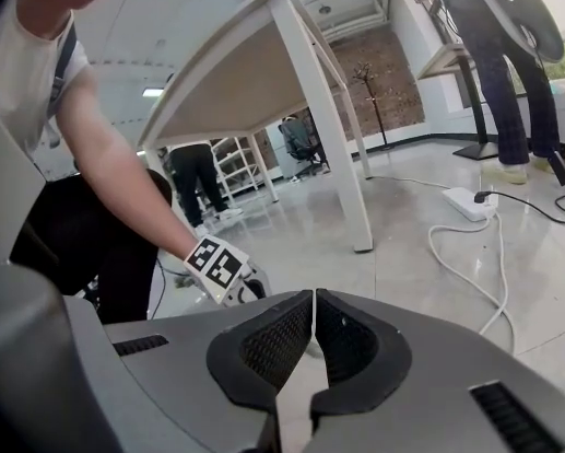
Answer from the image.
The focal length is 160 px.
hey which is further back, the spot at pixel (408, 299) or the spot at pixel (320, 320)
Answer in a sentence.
Depth comparison of the spot at pixel (408, 299) and the spot at pixel (320, 320): the farther is the spot at pixel (408, 299).
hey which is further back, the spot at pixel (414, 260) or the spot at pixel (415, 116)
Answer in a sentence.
Depth comparison of the spot at pixel (414, 260) and the spot at pixel (415, 116): the farther is the spot at pixel (415, 116).
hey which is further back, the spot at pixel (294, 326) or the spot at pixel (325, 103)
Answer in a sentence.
Depth comparison of the spot at pixel (294, 326) and the spot at pixel (325, 103): the farther is the spot at pixel (325, 103).
